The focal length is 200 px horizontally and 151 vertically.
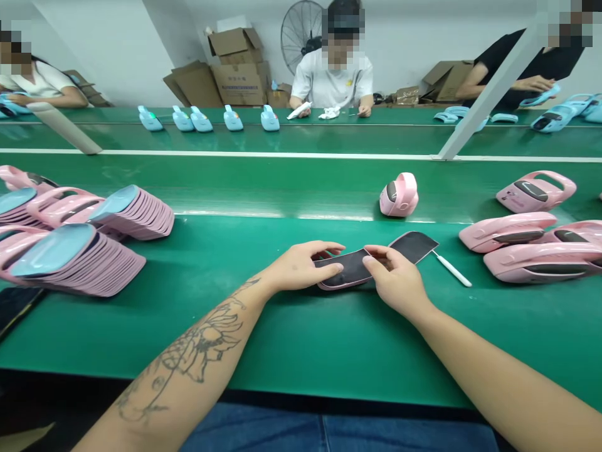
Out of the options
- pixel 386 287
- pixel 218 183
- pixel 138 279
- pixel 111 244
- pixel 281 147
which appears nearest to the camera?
pixel 386 287

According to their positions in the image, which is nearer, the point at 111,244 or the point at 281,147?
the point at 111,244

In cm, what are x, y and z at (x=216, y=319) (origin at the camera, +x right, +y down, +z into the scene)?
(-11.1, 16.3, 26.2)

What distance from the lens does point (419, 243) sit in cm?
40.9

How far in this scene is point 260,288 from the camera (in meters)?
0.280

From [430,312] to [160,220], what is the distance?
21.32 inches

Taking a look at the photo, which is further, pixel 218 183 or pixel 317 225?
pixel 218 183

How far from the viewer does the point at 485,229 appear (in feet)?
1.150

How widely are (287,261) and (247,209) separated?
0.994ft

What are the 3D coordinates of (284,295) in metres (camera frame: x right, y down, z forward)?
(-0.029, 0.166, 0.358)

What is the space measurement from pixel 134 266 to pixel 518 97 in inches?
73.67

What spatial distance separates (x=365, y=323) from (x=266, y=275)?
0.192m

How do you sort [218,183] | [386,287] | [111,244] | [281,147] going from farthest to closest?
[281,147]
[218,183]
[111,244]
[386,287]

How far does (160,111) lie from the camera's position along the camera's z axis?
1443 millimetres

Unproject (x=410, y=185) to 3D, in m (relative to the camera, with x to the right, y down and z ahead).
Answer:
(0.235, -0.116, 0.414)

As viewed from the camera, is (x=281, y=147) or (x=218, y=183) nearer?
(x=218, y=183)

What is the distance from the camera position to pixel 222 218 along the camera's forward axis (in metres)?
0.508

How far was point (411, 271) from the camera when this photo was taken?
0.943 ft

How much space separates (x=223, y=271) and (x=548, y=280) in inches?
22.76

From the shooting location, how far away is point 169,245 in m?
0.446

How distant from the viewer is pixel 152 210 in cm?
42.7

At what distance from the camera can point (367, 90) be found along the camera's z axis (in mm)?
1100

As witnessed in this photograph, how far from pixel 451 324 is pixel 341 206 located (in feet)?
1.261
